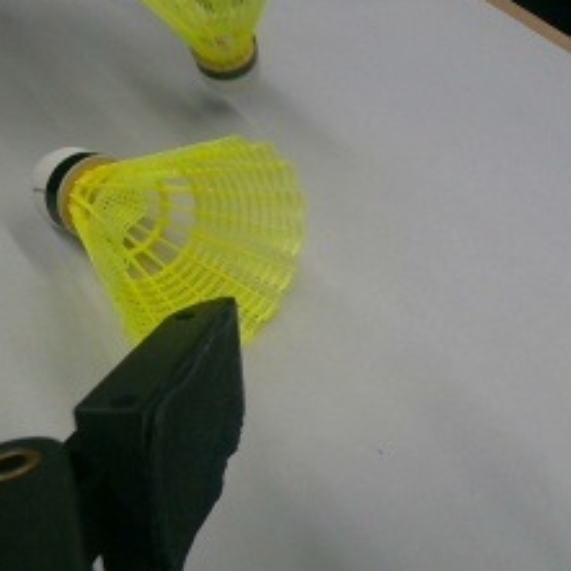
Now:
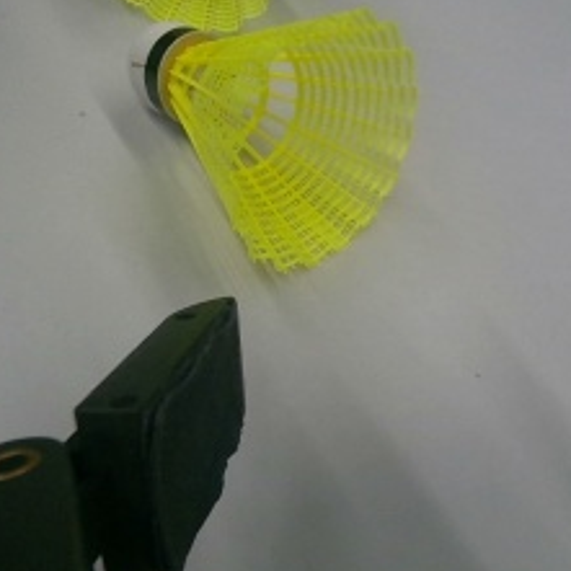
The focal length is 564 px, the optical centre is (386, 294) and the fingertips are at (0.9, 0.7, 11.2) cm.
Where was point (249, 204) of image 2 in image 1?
[152, 310]
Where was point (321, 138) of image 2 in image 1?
[221, 241]
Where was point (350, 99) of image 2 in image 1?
[243, 205]
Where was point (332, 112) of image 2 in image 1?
[228, 218]
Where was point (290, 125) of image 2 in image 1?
[191, 232]
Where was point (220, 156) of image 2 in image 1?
[125, 266]
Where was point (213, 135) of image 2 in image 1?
[117, 247]
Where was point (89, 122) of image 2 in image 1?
out of view
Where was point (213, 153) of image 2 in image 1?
[116, 264]
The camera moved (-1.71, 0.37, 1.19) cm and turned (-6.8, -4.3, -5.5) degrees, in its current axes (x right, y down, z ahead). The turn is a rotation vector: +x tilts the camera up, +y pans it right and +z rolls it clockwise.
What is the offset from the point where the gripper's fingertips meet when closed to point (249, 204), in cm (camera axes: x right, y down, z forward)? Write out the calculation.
Same point in image 1: (152, 310)
Lens distortion: small
Corrected for the turn = (152, 310) rotated by (6.8, 4.3, 5.5) degrees = (202, 223)
Disparity in x = 202 − 249 = -47 px
Pixels from centre = 202 − 386 = -184 px
Depth = (focal length × move right − pixels from centre × move ahead) / disparity = (564 × (-1.71) − (-184) × 1.19) / (-47) = (-964.44 − (-218.96)) / (-47) = -745.48 / (-47) = 15.9 cm
Right of the camera = (x − centre x) × depth / focal length = (249 − 386) × 15.9 / 564 = -3.9 cm
Down from the camera = (y − centre y) × depth / focal length = (204 − 294) × 15.9 / 564 = -2.5 cm
From the fingertips = (right, down, depth) − fingertips = (-3.9, -2.5, 15.9) − (0.9, 0.7, 11.2) = (-4.8, -3.2, 4.7) cm
Would the fingertips close on that exact spot? no
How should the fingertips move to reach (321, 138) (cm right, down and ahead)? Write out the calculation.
Same point in image 1: (221, 241)
Lens distortion: small
Corrected for the turn = (221, 241) rotated by (6.8, 4.3, 5.5) degrees = (272, 160)
Disparity in x = 272 − 321 = -49 px
Pixels from centre = 272 − 386 = -114 px
Depth = (focal length × move right − pixels from centre × move ahead) / disparity = (564 × (-1.71) − (-114) × 1.19) / (-49) = (-964.44 − (-135.66)) / (-49) = -828.78 / (-49) = 16.9 cm
Right of the camera = (x − centre x) × depth / focal length = (321 − 386) × 16.9 / 564 = -1.9 cm
Down from the camera = (y − centre y) × depth / focal length = (138 − 294) × 16.9 / 564 = -4.7 cm
From the fingertips = (right, down, depth) − fingertips = (-1.9, -4.7, 16.9) − (0.9, 0.7, 11.2) = (-2.8, -5.4, 5.7) cm
Would the fingertips close on that exact spot? no
